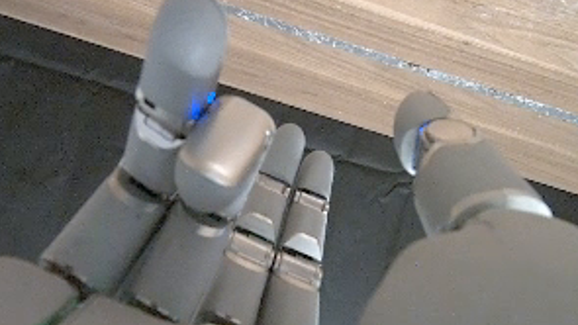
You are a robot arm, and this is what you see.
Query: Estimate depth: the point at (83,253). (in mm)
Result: Maybe 83 millimetres.
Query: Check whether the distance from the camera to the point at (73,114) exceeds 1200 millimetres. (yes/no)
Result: no
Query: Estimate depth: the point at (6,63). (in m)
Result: 0.617 metres from the camera.
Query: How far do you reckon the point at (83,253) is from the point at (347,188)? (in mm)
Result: Around 604 millimetres.
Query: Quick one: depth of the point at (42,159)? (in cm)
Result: Looks like 60.9 centimetres.
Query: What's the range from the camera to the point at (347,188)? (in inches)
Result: It's about 26.5 inches away.
